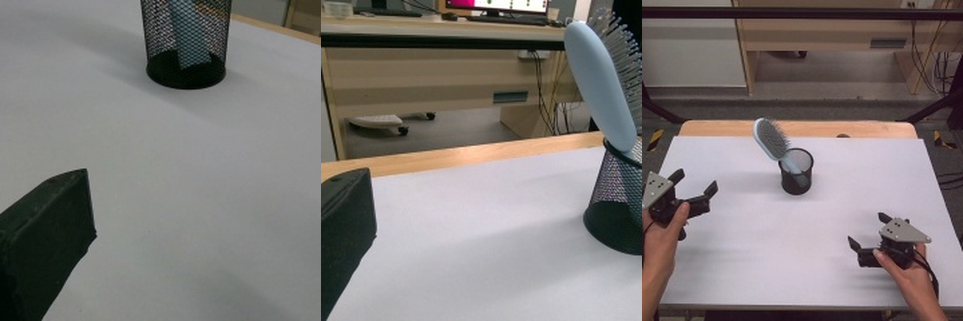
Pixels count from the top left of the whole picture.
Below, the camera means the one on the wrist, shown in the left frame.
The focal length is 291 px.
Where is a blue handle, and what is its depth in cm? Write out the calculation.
Position in the image: (185, 31)
Edge pixels: (175, 35), (202, 28)
Apparent size = √((202 - 175)² + (35 - 28)²) = 28 px
Physical size ≈ 2.4 cm
Depth = focal length · physical size / apparent size = 291 · 2.4 / 28 = 24.9 cm
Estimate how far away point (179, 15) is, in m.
0.236
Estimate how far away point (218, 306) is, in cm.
13.5
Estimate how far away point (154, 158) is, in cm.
20.7
